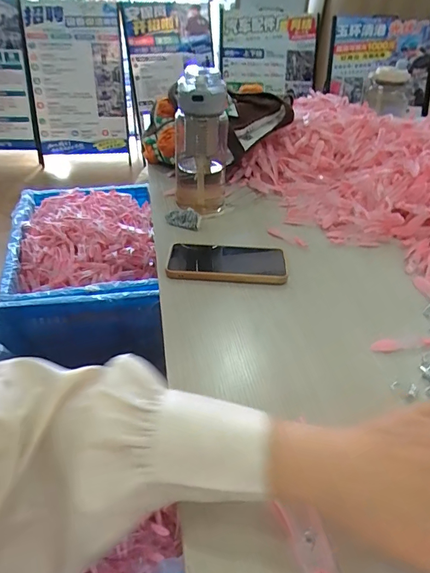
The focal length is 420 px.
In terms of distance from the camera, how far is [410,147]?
2.522 ft

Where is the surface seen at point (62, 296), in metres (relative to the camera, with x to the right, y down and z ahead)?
(-0.372, 0.025, 1.014)

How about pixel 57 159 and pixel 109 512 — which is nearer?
pixel 109 512

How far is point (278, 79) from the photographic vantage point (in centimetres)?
250.7

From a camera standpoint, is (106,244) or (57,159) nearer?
(106,244)

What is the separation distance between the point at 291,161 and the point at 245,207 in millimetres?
179

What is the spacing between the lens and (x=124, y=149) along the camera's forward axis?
8.955 feet

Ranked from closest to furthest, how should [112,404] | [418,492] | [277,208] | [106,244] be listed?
[418,492], [112,404], [277,208], [106,244]

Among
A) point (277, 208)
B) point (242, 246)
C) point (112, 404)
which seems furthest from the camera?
point (277, 208)

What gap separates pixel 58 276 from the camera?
1124mm

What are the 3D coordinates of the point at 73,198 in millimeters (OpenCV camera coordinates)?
(-468, -290, 1375)

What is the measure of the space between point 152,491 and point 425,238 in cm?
52.8

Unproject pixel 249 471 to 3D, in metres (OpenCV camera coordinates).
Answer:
(0.020, 0.110, 0.248)

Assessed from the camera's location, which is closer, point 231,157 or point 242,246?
point 242,246

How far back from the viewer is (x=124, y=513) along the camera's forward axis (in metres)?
0.263

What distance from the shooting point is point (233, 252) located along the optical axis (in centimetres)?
57.3

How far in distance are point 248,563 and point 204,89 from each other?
55.4 cm

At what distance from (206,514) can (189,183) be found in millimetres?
490

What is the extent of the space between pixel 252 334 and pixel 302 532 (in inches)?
9.88

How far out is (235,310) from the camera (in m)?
0.525

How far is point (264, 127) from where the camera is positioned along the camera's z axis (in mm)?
811

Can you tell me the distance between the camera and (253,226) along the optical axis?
639 millimetres

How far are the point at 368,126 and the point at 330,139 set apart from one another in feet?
0.312
